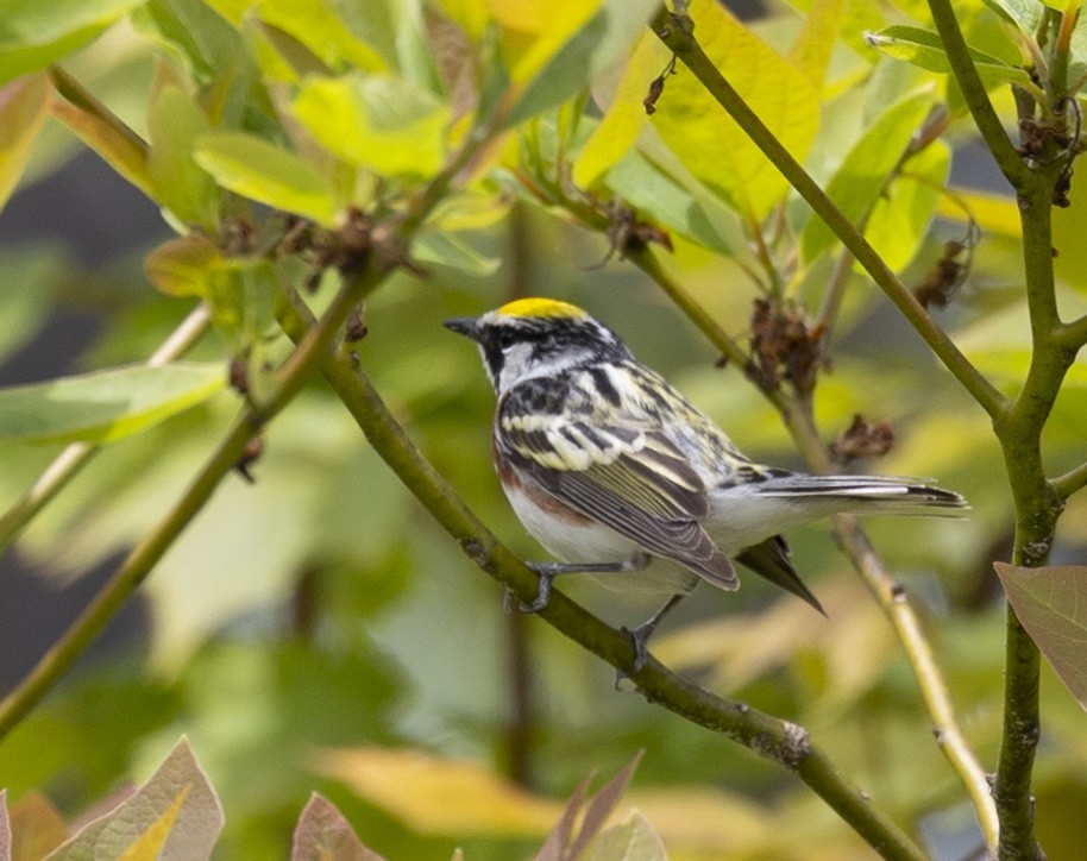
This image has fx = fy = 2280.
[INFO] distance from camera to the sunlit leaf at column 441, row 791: 55 cm.
